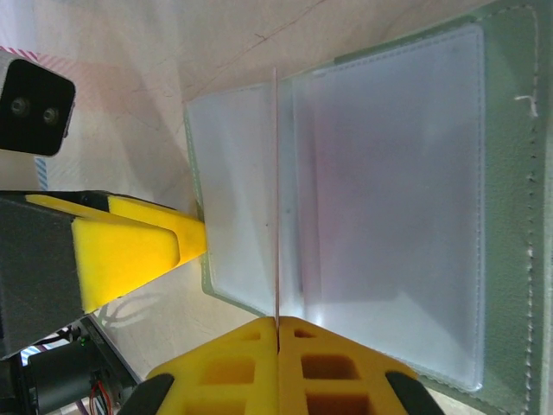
Operator: Find the depth of the spot at (479,316). Answer in centimeters. Round it. Tell me briefly.
Robot: Estimated at 9 centimeters.
Operator: How much farther off is the spot at (186,63) than the spot at (430,93)? Answer in centimeters. Round it. Tell me briefly.
Robot: Something like 10 centimeters.
Operator: Which one is less deep in the scene, the spot at (470,136) or the spot at (255,102)? Answer in a sentence.
Robot: The spot at (470,136) is the nearer one.
Operator: Taking depth into account, what's the distance between the spot at (255,102) and the spot at (438,181)? Answer in centimeters. Round it. Tell me briefly.
Robot: Best guess: 8 centimeters.
Operator: For this image, is the spot at (438,181) less than 5 centimeters away from the camera?
Robot: no
Operator: Guess how far the spot at (476,401) is from the lens. Answer in centimeters. Round it. Tell me briefly.
Robot: Estimated at 9 centimeters.
